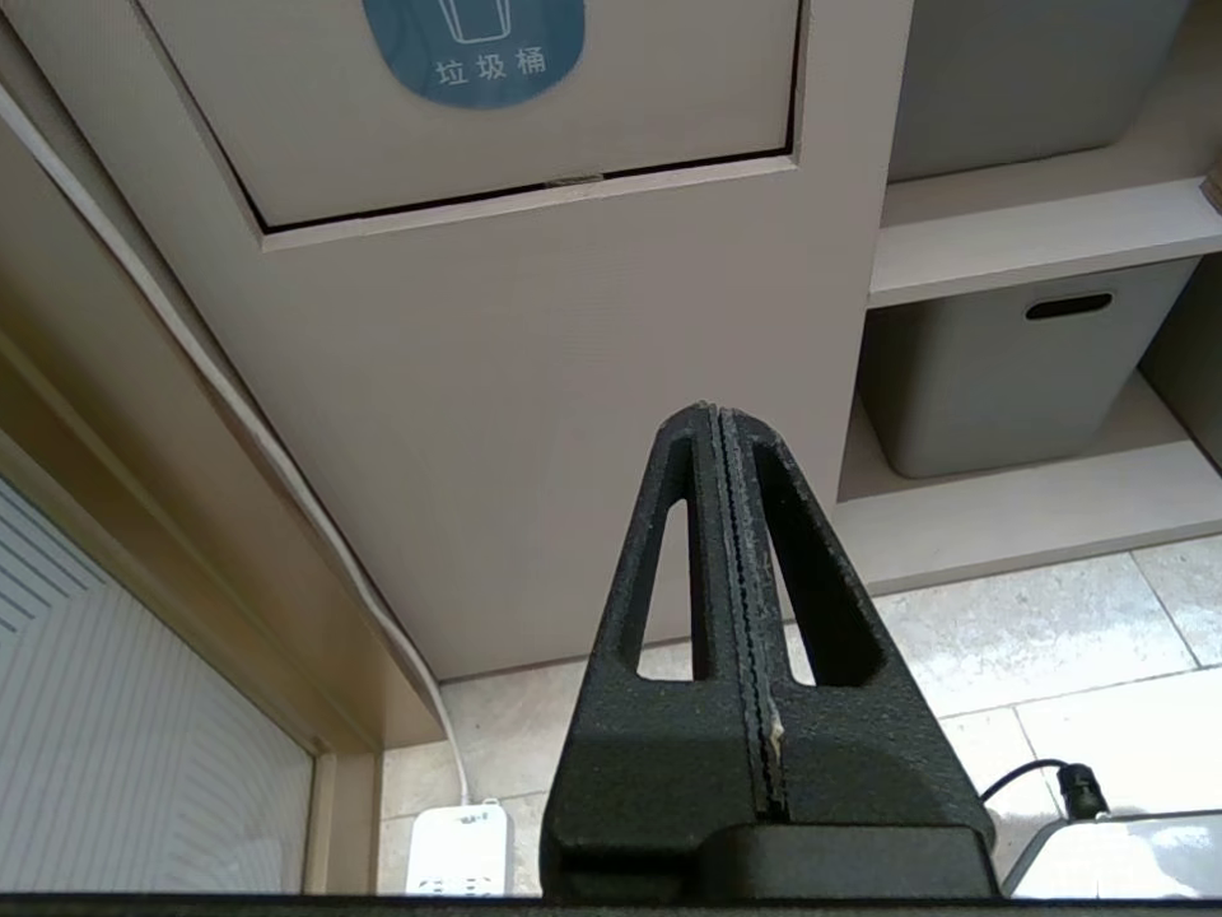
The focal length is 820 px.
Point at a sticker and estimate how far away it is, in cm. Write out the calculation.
Location: (476, 52)
Opposite edges: (382, 54), (579, 54)
Apparent size = 579 - 382 = 197 px
Actual size ≈ 9.4 cm
Depth = focal length · actual size / apparent size = 820 · 9.4 / 197 = 39.1 cm
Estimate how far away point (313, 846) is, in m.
0.700
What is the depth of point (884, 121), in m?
0.447
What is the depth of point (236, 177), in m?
0.431
